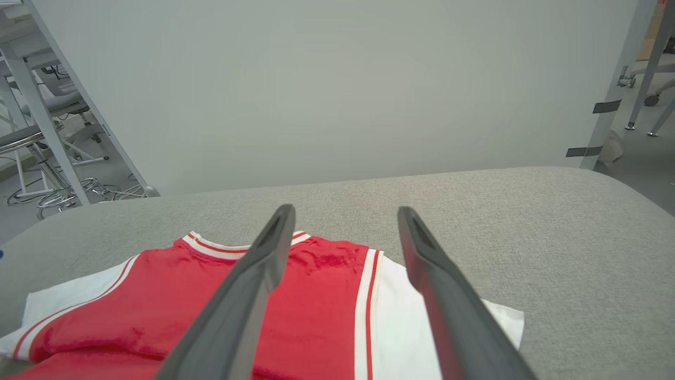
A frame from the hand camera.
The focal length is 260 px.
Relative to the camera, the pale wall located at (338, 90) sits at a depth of 542 millimetres.
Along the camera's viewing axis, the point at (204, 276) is 277 millimetres out.
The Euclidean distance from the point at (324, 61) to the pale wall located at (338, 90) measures 63 millimetres.
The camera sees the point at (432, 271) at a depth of 77 millimetres.
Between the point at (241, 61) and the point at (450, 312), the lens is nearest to the point at (450, 312).
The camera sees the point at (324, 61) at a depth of 513 millimetres.
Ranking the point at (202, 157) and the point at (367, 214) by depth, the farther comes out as the point at (202, 157).
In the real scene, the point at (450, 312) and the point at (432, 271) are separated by 13 millimetres, point to point.
